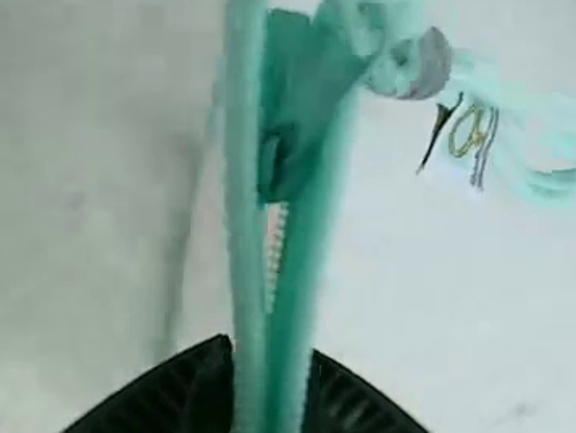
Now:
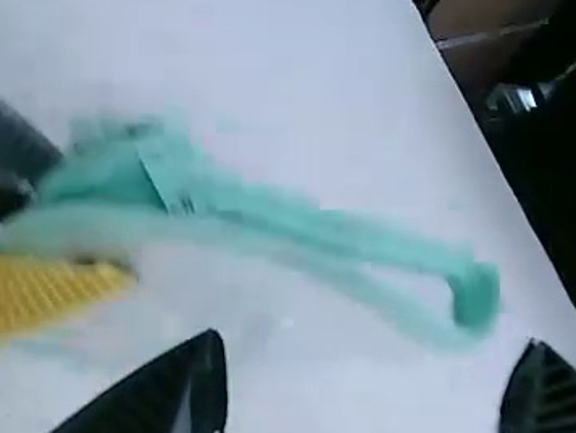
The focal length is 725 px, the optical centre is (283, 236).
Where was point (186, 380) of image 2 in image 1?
on the gripper
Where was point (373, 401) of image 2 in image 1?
[371, 219]
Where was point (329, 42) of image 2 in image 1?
out of view
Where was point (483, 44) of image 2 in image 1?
out of view
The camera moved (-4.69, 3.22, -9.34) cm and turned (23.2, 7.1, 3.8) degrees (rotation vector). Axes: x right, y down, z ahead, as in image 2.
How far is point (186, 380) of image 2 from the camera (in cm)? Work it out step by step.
Same point in image 1: it moves with the camera, so can't triangulate
Estimated depth: about 12.0 cm
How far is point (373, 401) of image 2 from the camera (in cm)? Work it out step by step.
Same point in image 1: (371, 219)
Lens distortion: small
Without the rotation = (371, 219) rotated by (-23.2, -7.1, -3.8) degrees = (292, 523)
Parallax in y = 523 - 401 = 122 px
Pixels from centre = 523 - 236 = 287 px
Depth = (focal length * move down - pixels from centre * move ahead) / parallax = (725 * 3.22 - 287 * (-9.34)) / 122 = (2334.5 - (-2680.58)) / 122 = 5015.08 / 122 = 41.1 cm
